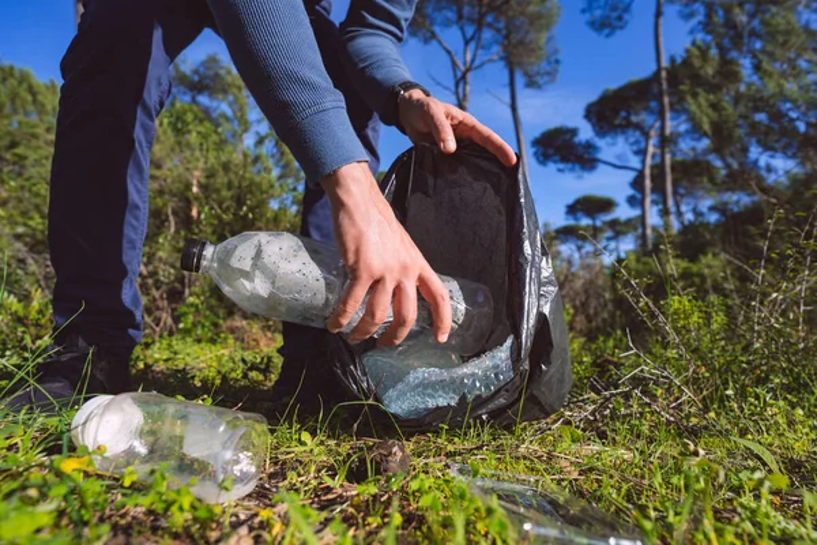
Q: Give me the depth of the clear plastic bottle at pixel x=320, y=284. (Unit: meters)
A: 0.618
Q: What's the z-distance of the crumpled plastic bottle at pixel x=176, y=442 from the camera (meters)?
A: 0.455
Q: Tell me if the black trash bag is beyond 0.36 m from the camera.
A: yes
Q: Depth of the spot at pixel x=711, y=395 from the viewer (meters)?
A: 0.678
Q: In terms of distance from the camera, does the spot at pixel x=474, y=341 exceed the spot at pixel x=414, y=423?
A: yes
